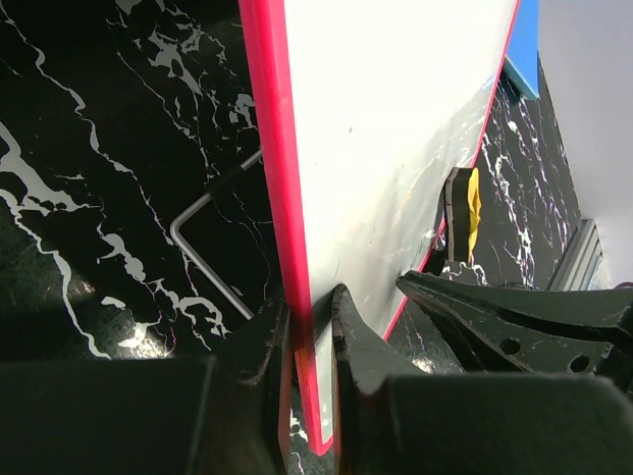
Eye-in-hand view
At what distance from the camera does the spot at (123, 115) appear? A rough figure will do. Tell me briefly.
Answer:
Its depth is about 21 cm.
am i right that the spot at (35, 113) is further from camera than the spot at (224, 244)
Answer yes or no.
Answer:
no
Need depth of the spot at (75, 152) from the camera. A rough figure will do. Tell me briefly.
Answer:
19 cm.
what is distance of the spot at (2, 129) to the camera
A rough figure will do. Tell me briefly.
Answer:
17 cm from the camera.
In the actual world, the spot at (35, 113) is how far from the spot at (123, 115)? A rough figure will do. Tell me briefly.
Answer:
4 cm
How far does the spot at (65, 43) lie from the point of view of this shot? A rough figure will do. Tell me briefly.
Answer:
19 cm, roughly.
